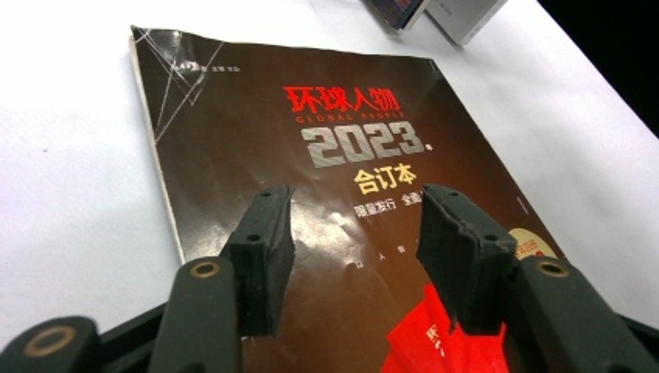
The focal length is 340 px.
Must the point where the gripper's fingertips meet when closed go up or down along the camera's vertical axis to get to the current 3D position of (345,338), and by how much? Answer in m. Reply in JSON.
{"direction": "down", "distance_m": 0.051}

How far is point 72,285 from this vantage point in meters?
0.10

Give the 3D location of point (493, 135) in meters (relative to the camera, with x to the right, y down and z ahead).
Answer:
(0.127, -0.039, 0.256)

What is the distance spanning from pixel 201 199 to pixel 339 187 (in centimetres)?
6.4

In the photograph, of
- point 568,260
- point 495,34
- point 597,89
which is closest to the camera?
point 568,260

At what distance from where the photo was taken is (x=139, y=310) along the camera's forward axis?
4.24 inches

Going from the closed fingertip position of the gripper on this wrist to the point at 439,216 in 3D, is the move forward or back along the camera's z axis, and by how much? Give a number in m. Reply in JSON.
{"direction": "back", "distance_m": 0.025}

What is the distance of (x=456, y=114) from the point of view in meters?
0.24

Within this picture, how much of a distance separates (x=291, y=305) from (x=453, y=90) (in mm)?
210

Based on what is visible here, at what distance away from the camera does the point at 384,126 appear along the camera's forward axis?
20.1 cm

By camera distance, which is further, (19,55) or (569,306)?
(19,55)

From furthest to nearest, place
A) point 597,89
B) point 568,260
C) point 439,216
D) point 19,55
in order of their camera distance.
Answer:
1. point 597,89
2. point 568,260
3. point 19,55
4. point 439,216

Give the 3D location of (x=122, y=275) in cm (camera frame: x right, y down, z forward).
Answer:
(-6.8, 3.0, 11.0)

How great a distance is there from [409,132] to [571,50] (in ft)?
1.34

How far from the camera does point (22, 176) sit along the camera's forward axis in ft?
0.37

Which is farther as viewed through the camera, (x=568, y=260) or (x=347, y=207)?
(x=568, y=260)

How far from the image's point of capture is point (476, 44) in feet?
1.08

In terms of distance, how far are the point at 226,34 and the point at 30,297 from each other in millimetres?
152

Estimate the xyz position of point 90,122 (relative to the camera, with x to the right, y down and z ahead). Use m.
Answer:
(-0.093, -0.025, 0.131)

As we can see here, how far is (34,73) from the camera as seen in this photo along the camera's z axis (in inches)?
5.18

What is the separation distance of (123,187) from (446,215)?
11.3 centimetres

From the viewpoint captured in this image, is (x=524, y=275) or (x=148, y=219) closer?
(x=524, y=275)

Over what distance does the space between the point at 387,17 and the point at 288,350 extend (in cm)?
24.7

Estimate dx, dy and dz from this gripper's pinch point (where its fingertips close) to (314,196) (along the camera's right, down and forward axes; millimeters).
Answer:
(-17, -2, 43)

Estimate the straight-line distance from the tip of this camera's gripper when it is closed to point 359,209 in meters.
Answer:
0.05

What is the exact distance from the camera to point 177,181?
129 mm

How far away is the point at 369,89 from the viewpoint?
212 mm
